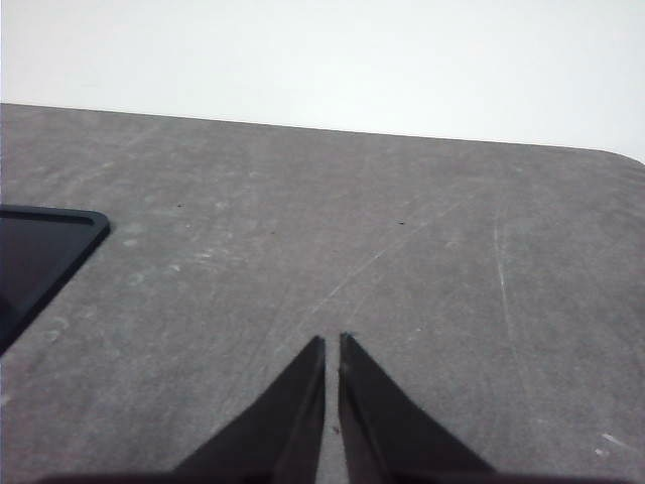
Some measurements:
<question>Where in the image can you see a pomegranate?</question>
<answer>not in this picture</answer>
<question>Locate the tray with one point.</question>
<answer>(41, 257)</answer>
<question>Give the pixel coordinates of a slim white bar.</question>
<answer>not in the image</answer>
